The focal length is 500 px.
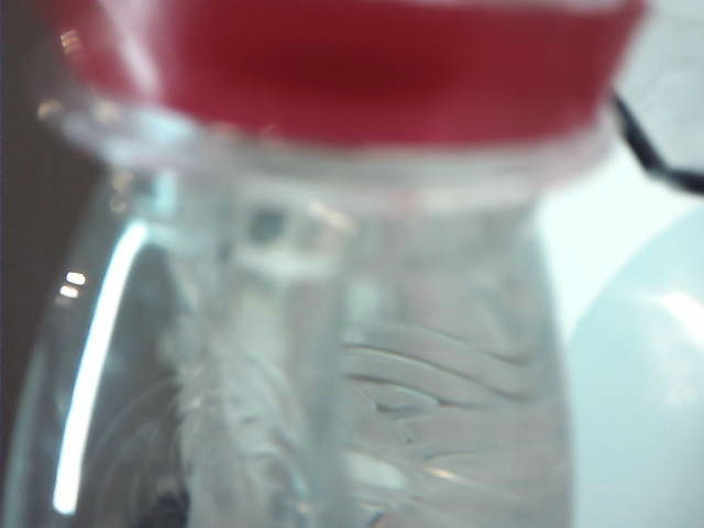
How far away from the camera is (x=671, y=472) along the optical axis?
16.5 centimetres

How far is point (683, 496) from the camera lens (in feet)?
0.53

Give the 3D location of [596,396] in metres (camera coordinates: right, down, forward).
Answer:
(0.088, 0.049, 0.189)

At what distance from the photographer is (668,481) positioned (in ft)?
0.55

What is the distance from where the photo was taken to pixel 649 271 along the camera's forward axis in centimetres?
16.4

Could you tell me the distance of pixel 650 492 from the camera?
17.4 centimetres

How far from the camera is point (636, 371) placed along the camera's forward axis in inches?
6.79

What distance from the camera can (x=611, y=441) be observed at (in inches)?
7.32

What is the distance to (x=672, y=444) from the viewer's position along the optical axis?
6.45 inches

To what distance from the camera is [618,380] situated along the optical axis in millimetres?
179
